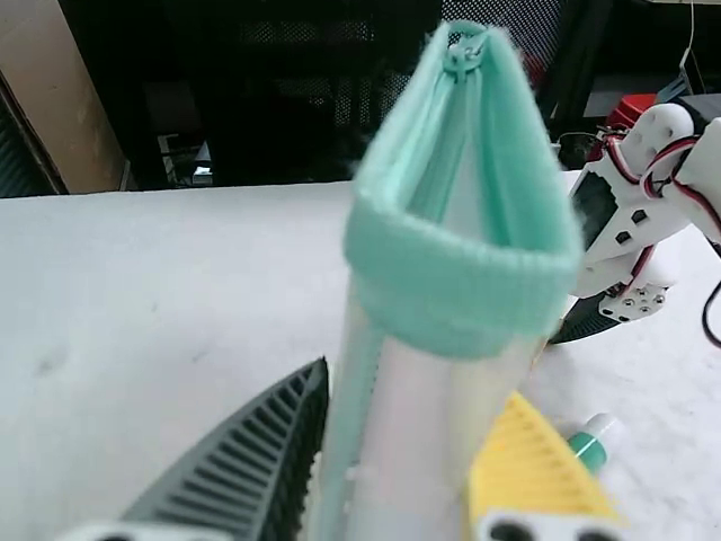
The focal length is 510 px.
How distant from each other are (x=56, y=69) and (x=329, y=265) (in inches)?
36.56

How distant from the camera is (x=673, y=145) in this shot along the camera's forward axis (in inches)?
8.10

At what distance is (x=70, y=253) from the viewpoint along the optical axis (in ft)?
1.280

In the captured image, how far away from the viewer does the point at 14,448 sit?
26.4cm

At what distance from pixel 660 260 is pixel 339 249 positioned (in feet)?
0.746

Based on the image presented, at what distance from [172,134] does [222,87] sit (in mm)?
1224

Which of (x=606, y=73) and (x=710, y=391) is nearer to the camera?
(x=710, y=391)

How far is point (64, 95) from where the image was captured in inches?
40.35

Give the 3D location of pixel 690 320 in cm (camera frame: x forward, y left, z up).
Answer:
(36.1, -23.3, -3.6)

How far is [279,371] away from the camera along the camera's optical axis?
0.311 m

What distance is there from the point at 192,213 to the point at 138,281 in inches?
3.59

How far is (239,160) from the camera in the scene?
0.649 meters

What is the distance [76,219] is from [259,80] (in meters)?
0.242

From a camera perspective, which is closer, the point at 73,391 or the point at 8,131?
the point at 73,391

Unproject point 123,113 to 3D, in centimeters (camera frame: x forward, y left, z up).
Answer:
(136.4, 63.4, 42.0)

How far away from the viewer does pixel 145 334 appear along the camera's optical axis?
0.330 m

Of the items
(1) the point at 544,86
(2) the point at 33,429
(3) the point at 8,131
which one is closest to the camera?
(2) the point at 33,429

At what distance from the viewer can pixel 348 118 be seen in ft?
1.966

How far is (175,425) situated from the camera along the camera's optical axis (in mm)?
279

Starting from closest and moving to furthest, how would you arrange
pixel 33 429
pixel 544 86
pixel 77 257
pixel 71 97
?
1. pixel 33 429
2. pixel 77 257
3. pixel 544 86
4. pixel 71 97

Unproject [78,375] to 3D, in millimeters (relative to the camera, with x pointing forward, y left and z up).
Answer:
(302, 167, -62)

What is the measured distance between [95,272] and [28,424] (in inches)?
5.10

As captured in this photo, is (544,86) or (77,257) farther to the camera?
(544,86)
